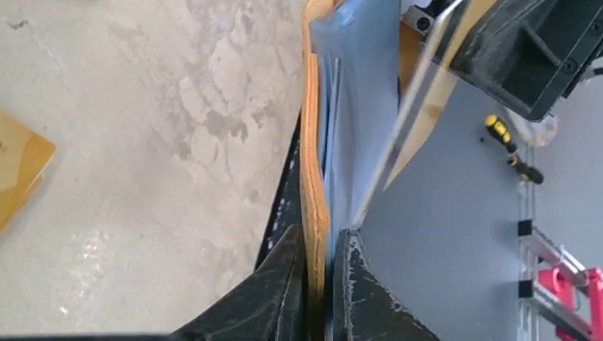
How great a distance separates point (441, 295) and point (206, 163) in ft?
1.24

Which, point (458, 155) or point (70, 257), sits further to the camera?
point (458, 155)

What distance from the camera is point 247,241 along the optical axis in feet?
1.56

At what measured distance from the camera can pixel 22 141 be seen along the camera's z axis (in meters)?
0.33

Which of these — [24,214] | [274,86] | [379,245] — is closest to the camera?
[24,214]

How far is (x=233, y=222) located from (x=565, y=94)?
32.5cm

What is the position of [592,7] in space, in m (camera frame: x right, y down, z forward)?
(0.112, -0.062, 0.183)

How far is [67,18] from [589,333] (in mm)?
1005

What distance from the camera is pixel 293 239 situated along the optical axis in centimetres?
12.9

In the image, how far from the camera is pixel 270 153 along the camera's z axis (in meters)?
0.52

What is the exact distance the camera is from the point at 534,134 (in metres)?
0.95

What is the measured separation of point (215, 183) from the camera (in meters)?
0.46

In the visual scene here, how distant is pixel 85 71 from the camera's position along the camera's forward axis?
40.5 cm

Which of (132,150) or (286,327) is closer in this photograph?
(286,327)

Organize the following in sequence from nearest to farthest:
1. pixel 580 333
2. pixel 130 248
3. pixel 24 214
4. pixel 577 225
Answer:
1. pixel 24 214
2. pixel 130 248
3. pixel 580 333
4. pixel 577 225

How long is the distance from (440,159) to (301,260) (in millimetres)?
666

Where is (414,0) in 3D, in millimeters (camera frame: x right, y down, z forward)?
(184, -276, 807)

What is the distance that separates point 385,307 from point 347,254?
0.03m

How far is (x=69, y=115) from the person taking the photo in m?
0.39

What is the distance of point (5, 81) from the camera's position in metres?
0.36

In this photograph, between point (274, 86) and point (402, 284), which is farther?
point (402, 284)

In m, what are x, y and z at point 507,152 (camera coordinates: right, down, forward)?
(0.385, -0.033, 0.919)

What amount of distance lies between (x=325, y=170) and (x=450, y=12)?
5.2 centimetres
